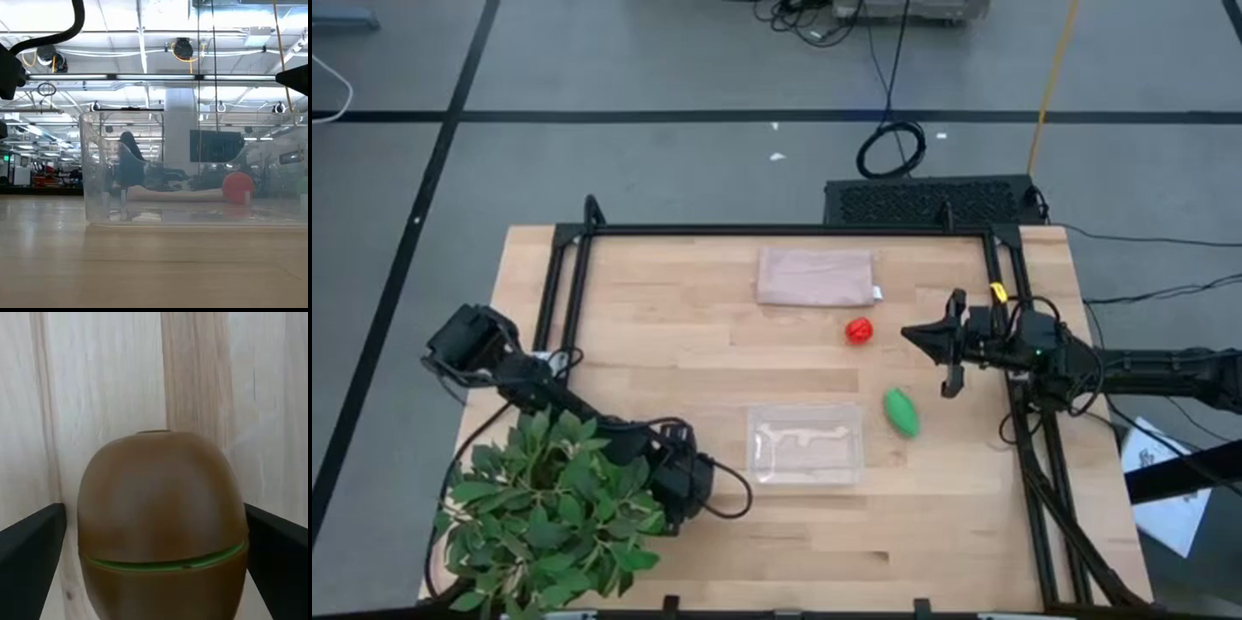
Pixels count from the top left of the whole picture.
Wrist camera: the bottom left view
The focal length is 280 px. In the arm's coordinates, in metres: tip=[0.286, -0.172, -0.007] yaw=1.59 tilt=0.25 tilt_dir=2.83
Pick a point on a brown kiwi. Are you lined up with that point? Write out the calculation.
Brown kiwi: at (161, 525)
Spot straight below the gripper: (150, 518)
Offset right in the image ≈ -0.003 m
Offset up in the image ≈ 0.008 m (measured in the arm's xy plane; from this camera angle, the point appears below the landing spot)
Image right, in the arm's axes = (cos(yaw), sin(yaw)) = (cos(1.59), sin(1.59)) = (-0.019, 1.000)
Image up, in the arm's axes = (-sin(yaw), cos(yaw)) = (-1.000, -0.019)
Move = offset right × image right + offset up × image up = -0.003 × (-0.019, 1.000) + 0.008 × (-1.000, -0.019) = (-0.008, -0.003) m
Target = tip + move = (0.286, -0.172) + (-0.008, -0.003) = (0.278, -0.175) m
Distance to move = √((-0.008)² + (-0.003)²) = 0.009 m
Lined up (within 0.02 m)? 0.009 < 0.02, so yes
